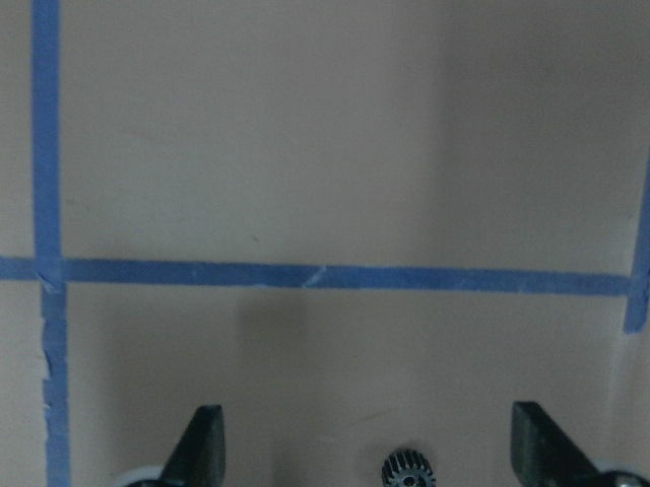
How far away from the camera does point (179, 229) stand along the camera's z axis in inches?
7.35

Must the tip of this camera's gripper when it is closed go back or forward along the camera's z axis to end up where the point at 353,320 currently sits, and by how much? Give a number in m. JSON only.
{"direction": "forward", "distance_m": 0.036}

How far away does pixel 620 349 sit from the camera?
0.206 meters

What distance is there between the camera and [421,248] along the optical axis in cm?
19.4

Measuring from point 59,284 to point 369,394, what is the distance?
13.4 cm

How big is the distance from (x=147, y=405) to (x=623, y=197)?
0.216 m

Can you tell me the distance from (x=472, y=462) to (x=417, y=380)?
0.047 meters

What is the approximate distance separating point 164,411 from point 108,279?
0.060 meters

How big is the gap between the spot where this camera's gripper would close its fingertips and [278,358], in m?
0.050

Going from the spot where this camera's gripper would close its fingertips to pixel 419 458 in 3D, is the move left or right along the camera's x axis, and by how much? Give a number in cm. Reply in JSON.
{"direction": "right", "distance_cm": 2.7}

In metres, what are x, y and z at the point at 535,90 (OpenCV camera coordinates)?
(0.083, -0.062, 0.188)

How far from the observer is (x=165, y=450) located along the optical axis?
0.199 m

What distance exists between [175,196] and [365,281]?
0.273ft

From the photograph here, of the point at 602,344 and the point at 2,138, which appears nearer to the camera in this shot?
the point at 2,138

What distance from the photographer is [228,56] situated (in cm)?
17.9

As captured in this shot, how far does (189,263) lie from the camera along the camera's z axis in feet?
0.619

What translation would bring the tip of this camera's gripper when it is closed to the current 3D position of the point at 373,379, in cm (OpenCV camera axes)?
(0.7, 0.0, 4.0)

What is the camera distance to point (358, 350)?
19.8 cm

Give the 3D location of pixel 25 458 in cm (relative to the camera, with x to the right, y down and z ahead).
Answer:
(-12.7, 8.9, 19.6)

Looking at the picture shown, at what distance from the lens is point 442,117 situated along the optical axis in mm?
187

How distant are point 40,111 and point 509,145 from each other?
183 mm

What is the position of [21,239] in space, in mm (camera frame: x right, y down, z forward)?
(-119, -2, 184)

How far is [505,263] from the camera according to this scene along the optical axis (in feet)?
0.646
